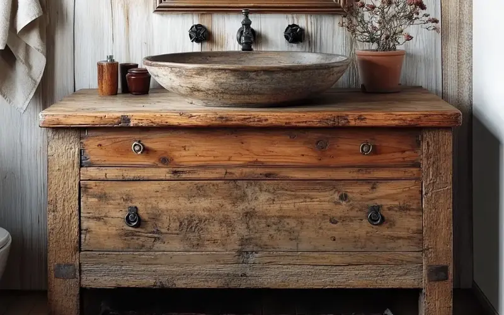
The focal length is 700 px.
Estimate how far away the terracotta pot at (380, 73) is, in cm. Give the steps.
Opposite edges: (355, 52), (405, 52)
True span ≈ 15.8 cm
Span in the image = 405 − 355 = 50 px
Depth = focal length × true span ÷ span in the image = 700 × 15.8 ÷ 50 = 221.2 cm
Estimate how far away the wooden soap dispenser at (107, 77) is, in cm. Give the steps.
Opposite edges: (108, 55), (108, 95)
True span ≈ 12.7 cm
Span in the image = 95 − 55 = 40 px
Depth = focal length × true span ÷ span in the image = 700 × 12.7 ÷ 40 = 222.2 cm
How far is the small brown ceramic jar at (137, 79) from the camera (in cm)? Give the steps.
Opposite edges: (138, 67), (138, 94)
True span ≈ 8.5 cm
Span in the image = 94 − 67 = 27 px
Depth = focal length × true span ÷ span in the image = 700 × 8.5 ÷ 27 = 220.4 cm
